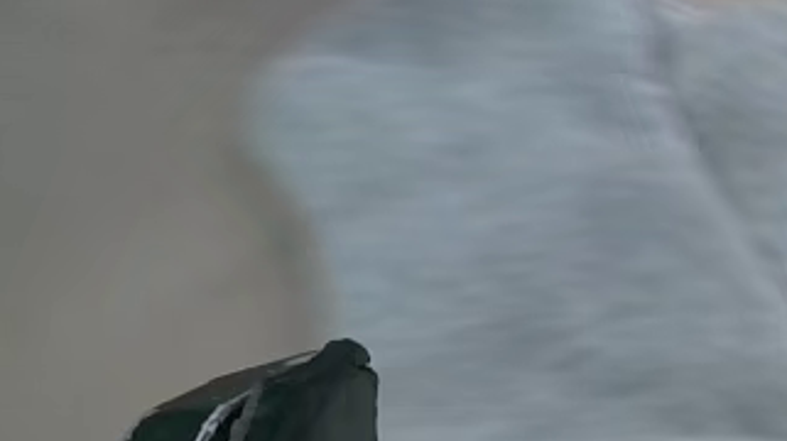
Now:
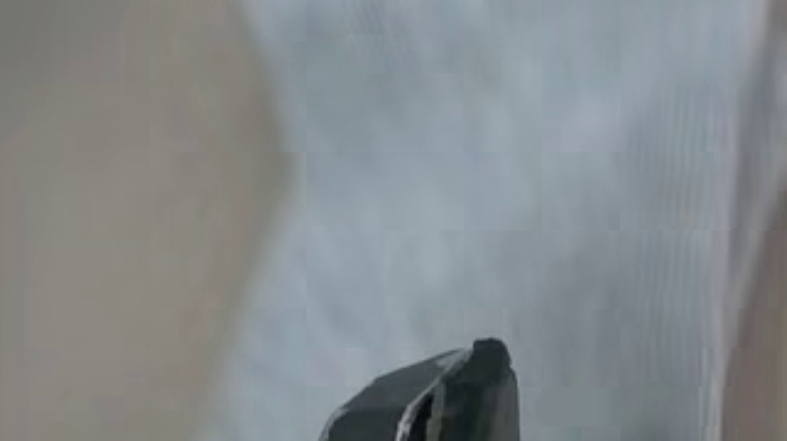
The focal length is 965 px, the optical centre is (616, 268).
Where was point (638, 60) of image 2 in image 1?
[744, 266]
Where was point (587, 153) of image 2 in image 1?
[690, 352]
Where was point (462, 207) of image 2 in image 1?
[558, 390]
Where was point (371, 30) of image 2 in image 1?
[472, 199]
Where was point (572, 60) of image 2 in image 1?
[677, 257]
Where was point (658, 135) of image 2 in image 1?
[763, 344]
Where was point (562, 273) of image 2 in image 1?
out of view
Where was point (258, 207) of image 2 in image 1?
hidden
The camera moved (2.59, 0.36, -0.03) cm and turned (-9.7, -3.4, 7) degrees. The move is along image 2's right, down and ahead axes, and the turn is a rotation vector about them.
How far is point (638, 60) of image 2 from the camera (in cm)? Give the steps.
Match in image 1: (744, 266)
Lens distortion: small
Without the rotation = (744, 266) rotated by (9.7, 3.4, -7) degrees = (794, 81)
Parallax in x = 794 - 638 = 156 px
Pixels from centre = 794 - 616 = 178 px
Depth = (focal length * move right - pixels from centre * move ahead) / parallax = (965 * 2.59 - 178 * (-0.03)) / 156 = (2499.35 - (-5.34)) / 156 = 2504.69 / 156 = 16.1 cm
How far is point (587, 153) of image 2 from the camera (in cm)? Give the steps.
Match in image 1: (690, 352)
Lens distortion: small
Without the rotation = (690, 352) rotated by (9.7, 3.4, -7) degrees = (748, 175)
Parallax in x = 748 - 587 = 161 px
Pixels from centre = 748 - 616 = 132 px
Depth = (focal length * move right - pixels from centre * move ahead) / parallax = (965 * 2.59 - 132 * (-0.03)) / 161 = (2499.35 - (-3.96)) / 161 = 2503.31 / 161 = 15.5 cm
